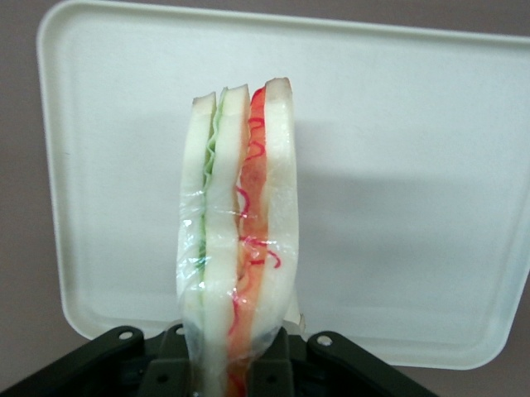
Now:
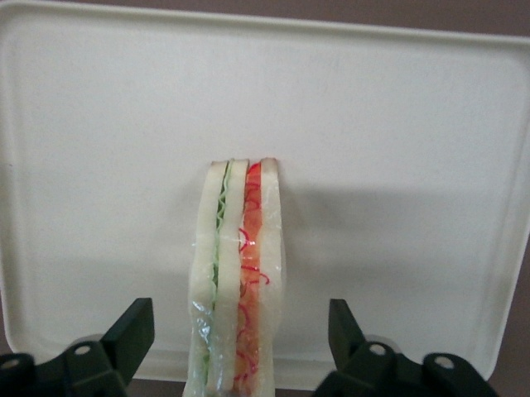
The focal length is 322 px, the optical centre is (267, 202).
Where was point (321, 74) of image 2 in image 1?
[359, 72]
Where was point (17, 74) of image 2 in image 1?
[76, 68]
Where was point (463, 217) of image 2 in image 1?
[484, 206]
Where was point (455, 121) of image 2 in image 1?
[482, 117]
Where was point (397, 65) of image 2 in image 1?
[431, 64]
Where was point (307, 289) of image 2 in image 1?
[337, 270]
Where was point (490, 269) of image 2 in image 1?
[506, 254]
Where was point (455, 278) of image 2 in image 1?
[473, 262]
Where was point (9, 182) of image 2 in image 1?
[66, 169]
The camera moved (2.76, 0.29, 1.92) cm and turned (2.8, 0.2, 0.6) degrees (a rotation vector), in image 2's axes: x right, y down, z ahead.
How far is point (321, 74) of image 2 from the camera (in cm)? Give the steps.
In image 1: (359, 72)
Lens distortion: small
Corrected for the turn = (359, 72) rotated by (-2.8, -0.2, -0.6) degrees = (355, 89)
Disparity in x = 355 − 321 = 34 px
Pixels from centre = 355 − 267 = 88 px
Depth = (focal length × move right − pixels from centre × move ahead) ÷ disparity = (322 × 2.76 − 88 × 1.92) ÷ 34 = (888.72 − 168.96) ÷ 34 = 719.76 ÷ 34 = 21.2 cm
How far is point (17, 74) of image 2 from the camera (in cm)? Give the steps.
In image 1: (76, 68)
Lens distortion: small
Corrected for the turn = (76, 68) rotated by (-2.8, -0.2, -0.6) degrees = (77, 88)
Disparity in x = 77 − 17 = 60 px
Pixels from centre = 77 − 267 = -190 px
Depth = (focal length × move right − pixels from centre × move ahead) ÷ disparity = (322 × 2.76 − (-190) × 1.92) ÷ 60 = (888.72 − (-364.8)) ÷ 60 = 1253.52 ÷ 60 = 20.9 cm
